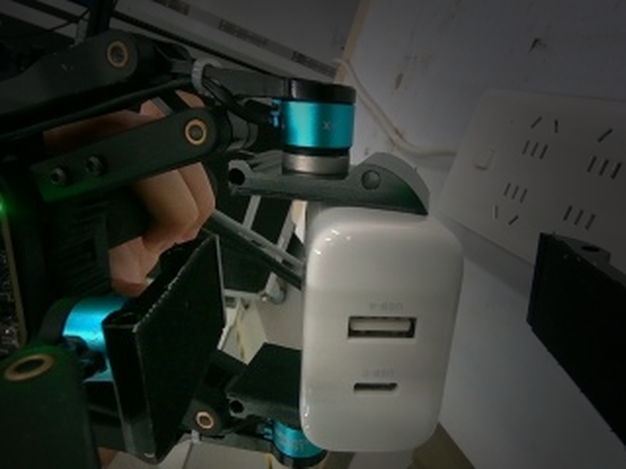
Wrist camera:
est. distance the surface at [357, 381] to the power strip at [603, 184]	7 inches
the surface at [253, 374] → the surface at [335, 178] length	2 inches
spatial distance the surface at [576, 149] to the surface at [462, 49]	7 inches
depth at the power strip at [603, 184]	7 inches
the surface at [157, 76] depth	3 inches
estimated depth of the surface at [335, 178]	3 inches
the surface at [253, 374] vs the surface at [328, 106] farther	the surface at [253, 374]
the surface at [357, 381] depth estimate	3 inches
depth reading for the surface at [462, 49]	14 inches
